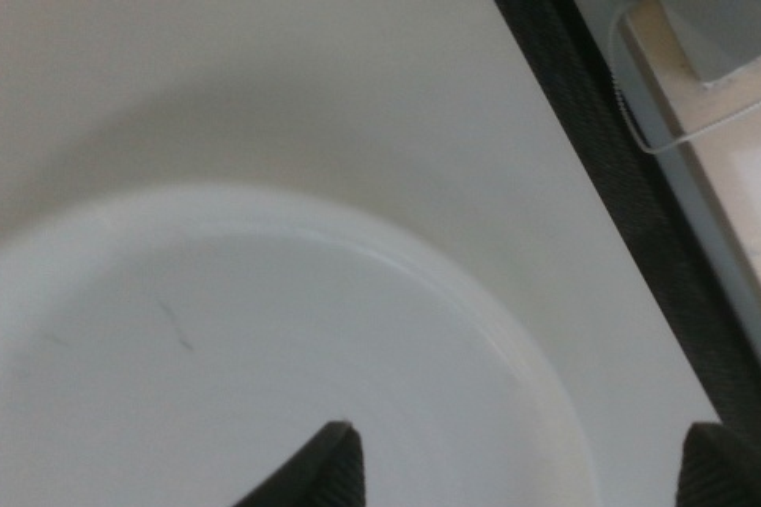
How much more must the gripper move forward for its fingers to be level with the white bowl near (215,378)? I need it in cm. 7.1 centimetres.
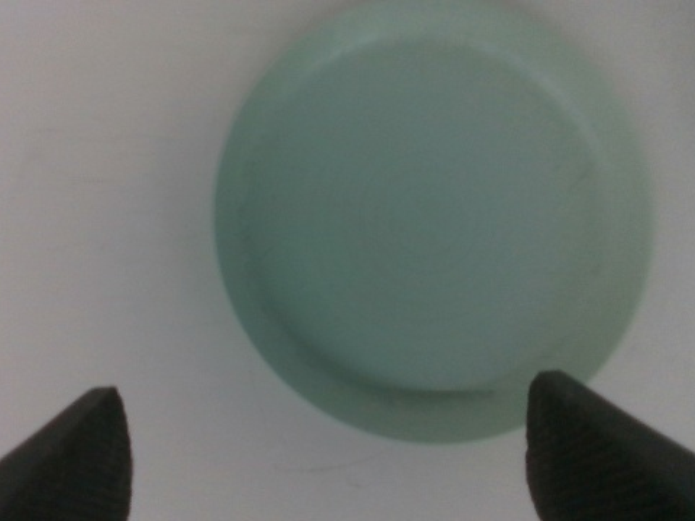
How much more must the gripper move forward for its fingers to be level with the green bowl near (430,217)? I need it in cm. 16.6 centimetres.
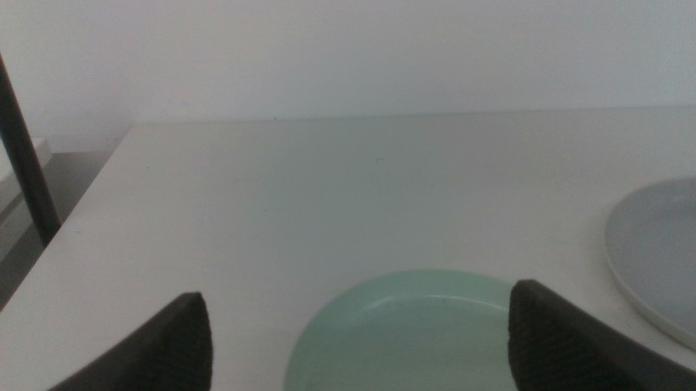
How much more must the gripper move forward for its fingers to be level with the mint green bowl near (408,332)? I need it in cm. 16.0 centimetres.
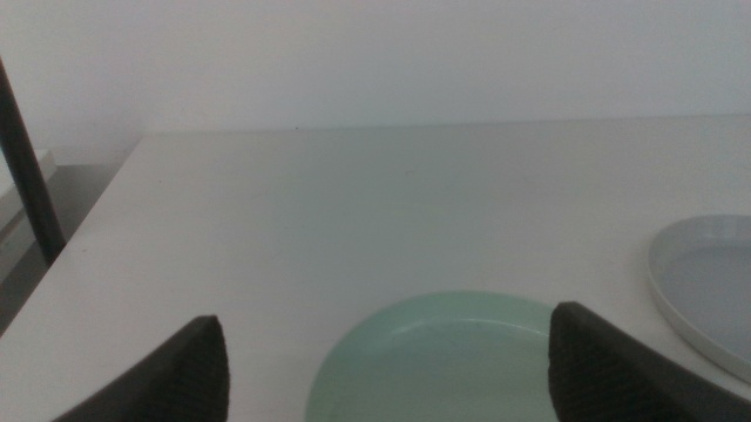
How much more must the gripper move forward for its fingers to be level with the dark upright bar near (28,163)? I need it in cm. 30.0 centimetres.
